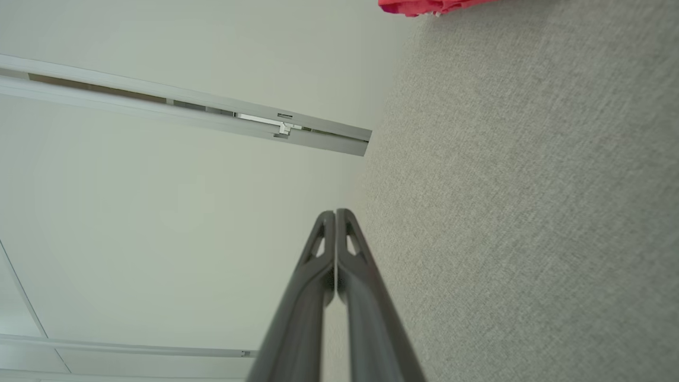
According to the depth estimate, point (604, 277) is 12.2 centimetres from the camera.
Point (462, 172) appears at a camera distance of 21.0 centimetres.
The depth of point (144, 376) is 116.4 centimetres.
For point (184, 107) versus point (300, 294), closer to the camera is point (300, 294).
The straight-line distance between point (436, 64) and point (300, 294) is 26.2 centimetres.
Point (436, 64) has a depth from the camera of 26.8 centimetres.
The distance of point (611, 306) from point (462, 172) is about 11.2 centimetres.
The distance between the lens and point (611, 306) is 11.8 centimetres.
